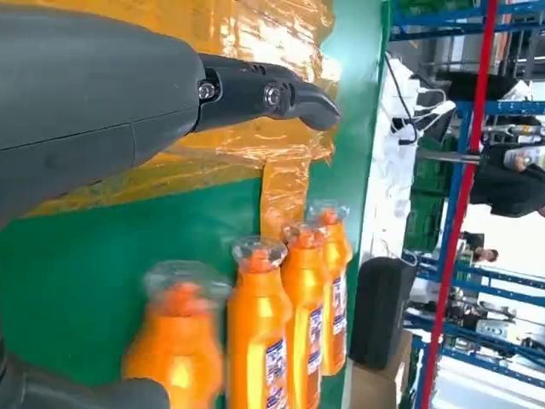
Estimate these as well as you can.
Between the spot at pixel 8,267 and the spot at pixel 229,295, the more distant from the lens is the spot at pixel 229,295.
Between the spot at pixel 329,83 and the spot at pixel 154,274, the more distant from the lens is the spot at pixel 329,83.
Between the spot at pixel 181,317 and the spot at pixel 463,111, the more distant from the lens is the spot at pixel 463,111.
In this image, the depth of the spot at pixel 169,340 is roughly 12.0 inches.
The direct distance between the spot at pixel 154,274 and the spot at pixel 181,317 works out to 1.9 inches.
